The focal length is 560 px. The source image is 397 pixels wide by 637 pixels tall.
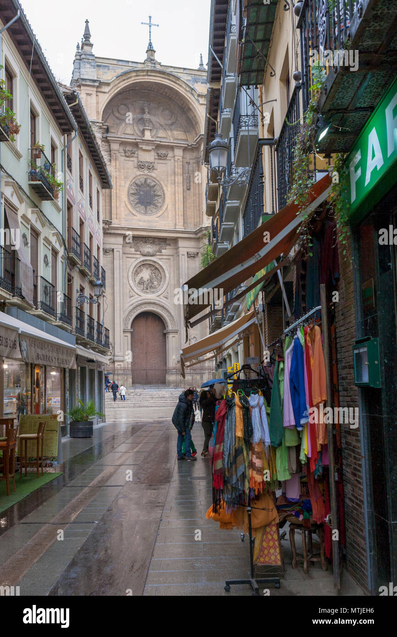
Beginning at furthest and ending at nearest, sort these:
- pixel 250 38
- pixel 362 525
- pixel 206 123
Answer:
1. pixel 206 123
2. pixel 250 38
3. pixel 362 525

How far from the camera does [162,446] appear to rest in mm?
15336

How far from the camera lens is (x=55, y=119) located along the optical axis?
20.7 metres

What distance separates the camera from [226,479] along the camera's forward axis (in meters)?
5.08

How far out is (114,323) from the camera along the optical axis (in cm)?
4100

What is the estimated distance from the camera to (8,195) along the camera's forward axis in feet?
48.5

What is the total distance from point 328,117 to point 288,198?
2128mm

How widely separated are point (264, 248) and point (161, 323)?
3793cm

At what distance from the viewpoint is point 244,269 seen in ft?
19.5

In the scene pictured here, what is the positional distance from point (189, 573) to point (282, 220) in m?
3.54

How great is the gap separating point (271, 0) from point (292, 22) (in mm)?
1444

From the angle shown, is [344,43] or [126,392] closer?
[344,43]

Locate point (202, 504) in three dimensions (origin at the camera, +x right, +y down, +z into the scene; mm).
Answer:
(55, 2646, 7898)

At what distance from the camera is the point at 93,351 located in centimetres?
2553

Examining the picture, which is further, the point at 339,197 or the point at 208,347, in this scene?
the point at 208,347

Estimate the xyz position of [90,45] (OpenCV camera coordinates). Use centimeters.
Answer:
(-833, -2098, 4275)

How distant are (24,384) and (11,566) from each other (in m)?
11.2

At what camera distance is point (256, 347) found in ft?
47.1

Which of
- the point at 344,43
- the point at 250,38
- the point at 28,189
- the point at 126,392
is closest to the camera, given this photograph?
the point at 344,43

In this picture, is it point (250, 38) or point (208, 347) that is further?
point (208, 347)

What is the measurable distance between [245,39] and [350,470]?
8.06 meters

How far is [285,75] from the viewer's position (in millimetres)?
9492

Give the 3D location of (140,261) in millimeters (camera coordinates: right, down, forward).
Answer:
(-4525, -4454, 43406)
